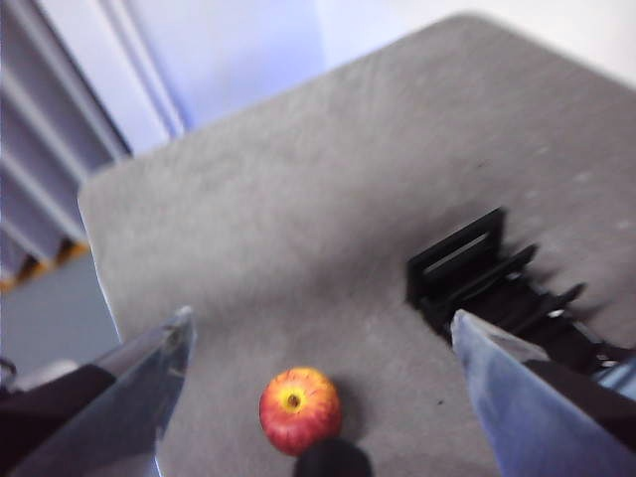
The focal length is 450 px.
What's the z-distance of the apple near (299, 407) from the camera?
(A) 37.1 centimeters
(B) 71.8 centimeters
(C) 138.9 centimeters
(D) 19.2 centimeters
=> (A) 37.1 centimeters
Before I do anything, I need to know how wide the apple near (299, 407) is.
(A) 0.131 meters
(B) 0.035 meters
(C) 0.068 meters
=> (C) 0.068 meters
